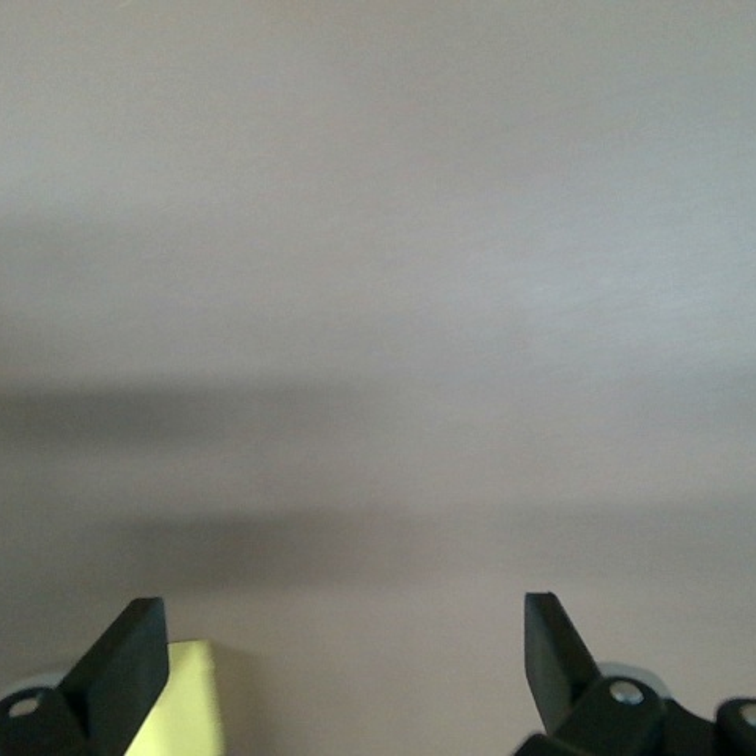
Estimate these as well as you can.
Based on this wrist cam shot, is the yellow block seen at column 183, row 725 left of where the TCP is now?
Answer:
yes
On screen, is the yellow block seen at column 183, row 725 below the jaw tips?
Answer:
yes
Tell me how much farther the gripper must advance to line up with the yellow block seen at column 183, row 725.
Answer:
approximately 11.4 centimetres
